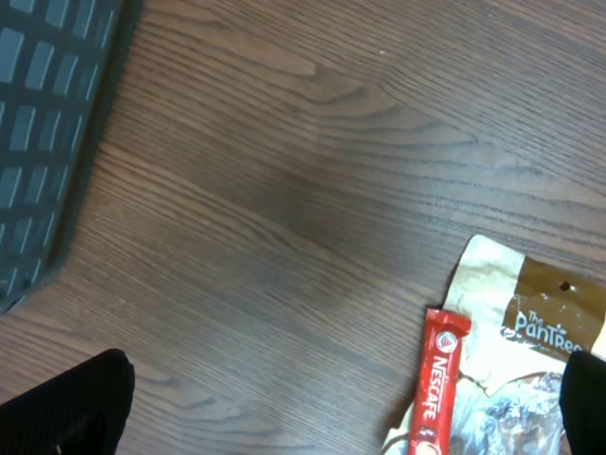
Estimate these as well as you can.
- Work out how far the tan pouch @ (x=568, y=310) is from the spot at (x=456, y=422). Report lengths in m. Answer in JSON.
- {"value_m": 0.123}
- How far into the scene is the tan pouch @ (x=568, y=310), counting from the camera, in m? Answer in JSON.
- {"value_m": 0.286}
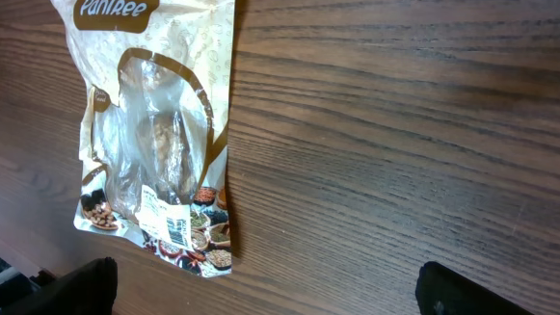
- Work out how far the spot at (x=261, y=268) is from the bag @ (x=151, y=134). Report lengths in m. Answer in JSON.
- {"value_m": 0.122}
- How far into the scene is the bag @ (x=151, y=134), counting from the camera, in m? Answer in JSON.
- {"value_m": 0.198}
